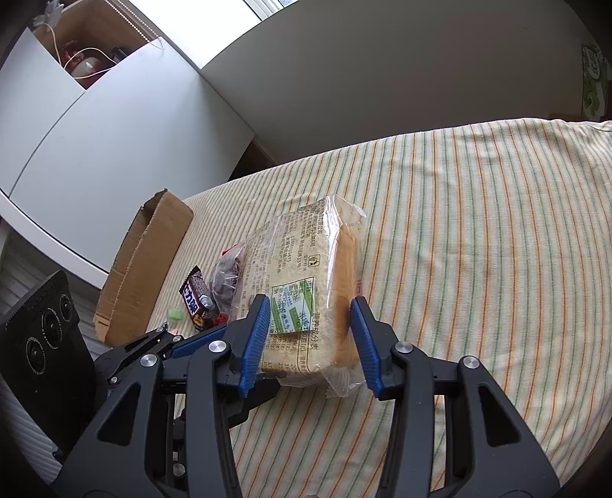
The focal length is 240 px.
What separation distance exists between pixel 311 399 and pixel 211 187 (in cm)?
63.3

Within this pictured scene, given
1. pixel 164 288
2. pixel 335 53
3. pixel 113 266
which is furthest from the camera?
pixel 335 53

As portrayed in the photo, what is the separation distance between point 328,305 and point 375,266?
0.05 metres

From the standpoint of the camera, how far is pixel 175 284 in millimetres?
276

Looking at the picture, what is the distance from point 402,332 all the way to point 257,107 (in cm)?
73.9

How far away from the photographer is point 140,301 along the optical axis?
26.4 cm

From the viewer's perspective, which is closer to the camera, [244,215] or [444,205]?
[444,205]

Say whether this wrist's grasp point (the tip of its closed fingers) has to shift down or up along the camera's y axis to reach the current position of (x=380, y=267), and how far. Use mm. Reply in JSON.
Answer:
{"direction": "up", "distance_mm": 20}

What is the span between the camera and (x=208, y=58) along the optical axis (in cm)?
54.7

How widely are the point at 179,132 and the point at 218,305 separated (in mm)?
569

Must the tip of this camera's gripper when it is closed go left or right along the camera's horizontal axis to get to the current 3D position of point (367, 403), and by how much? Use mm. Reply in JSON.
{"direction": "right", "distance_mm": 32}

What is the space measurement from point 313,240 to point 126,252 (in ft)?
1.43

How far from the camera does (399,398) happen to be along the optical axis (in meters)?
0.06

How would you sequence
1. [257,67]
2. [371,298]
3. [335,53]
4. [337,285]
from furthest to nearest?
[257,67] > [335,53] > [371,298] > [337,285]

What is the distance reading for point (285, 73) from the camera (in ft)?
1.70

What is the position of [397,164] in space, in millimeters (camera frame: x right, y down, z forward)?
(74, -65, 178)

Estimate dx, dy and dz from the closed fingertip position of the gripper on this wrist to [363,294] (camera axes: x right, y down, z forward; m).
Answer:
(0.034, -0.004, 0.014)

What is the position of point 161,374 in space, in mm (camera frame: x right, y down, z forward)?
(-50, 45, 60)

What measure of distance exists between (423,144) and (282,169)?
0.16 m

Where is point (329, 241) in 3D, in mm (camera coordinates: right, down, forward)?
(12, -1, 127)

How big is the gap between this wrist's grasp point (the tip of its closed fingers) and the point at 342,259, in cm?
3.3

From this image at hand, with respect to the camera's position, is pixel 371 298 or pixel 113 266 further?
pixel 113 266

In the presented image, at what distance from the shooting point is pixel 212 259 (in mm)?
254

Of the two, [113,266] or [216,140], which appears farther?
[216,140]

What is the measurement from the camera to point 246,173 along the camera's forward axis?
0.84m

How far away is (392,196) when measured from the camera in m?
0.17

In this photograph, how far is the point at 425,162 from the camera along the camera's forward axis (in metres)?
0.16
